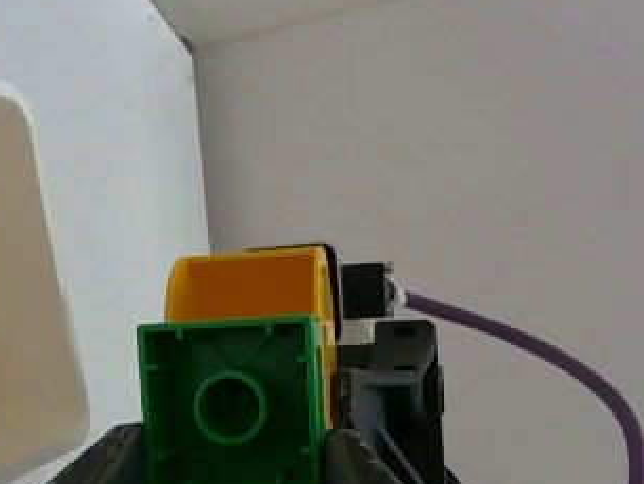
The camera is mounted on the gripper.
Which is more close to camera, pixel column 57, row 367 or pixel column 270, row 339?
A) pixel column 57, row 367 B) pixel column 270, row 339
B
Which is more close to camera, pixel column 133, row 466 or pixel column 569, row 36?
A) pixel column 133, row 466 B) pixel column 569, row 36
A
Which is more close to camera, pixel column 232, row 426 or pixel column 588, row 87?
A) pixel column 232, row 426 B) pixel column 588, row 87
A
Could you estimate how far pixel column 161, row 472 is from the camera?
A) 14.3 centimeters B) 26.6 centimeters
A
